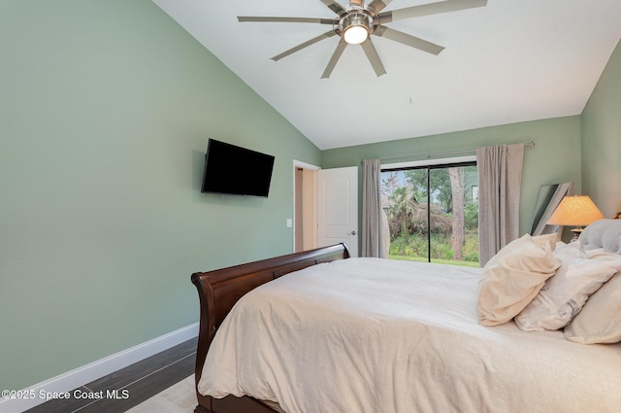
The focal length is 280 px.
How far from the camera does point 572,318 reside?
42.6 inches

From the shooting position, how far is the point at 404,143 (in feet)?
14.4

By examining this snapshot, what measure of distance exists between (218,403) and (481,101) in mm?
3829

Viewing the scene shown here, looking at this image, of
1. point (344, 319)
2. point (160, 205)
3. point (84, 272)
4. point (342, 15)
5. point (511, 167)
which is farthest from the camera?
point (511, 167)

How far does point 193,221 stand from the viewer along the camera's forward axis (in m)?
2.88

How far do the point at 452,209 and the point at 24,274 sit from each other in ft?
15.8

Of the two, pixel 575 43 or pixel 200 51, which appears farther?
pixel 200 51

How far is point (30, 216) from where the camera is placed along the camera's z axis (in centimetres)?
184

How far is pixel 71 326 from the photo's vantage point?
201 cm

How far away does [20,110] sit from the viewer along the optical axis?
1.79 meters

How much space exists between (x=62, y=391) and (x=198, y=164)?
2.03 meters

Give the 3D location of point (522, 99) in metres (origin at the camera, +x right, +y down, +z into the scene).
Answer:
(2.38, -1.20, 3.18)

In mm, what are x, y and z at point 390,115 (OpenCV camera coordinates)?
(1079, -1229, 3814)

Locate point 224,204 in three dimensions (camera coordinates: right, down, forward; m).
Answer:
(-0.97, -0.02, 3.21)

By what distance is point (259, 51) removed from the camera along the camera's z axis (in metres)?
2.94

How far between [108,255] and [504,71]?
391cm

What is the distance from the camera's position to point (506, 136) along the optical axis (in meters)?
3.71

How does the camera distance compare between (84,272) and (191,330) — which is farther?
(191,330)

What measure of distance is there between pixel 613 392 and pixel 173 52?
3.51m

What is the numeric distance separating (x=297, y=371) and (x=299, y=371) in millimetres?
11

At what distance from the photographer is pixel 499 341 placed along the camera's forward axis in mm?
1024

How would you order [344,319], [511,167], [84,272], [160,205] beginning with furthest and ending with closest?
[511,167] > [160,205] > [84,272] > [344,319]
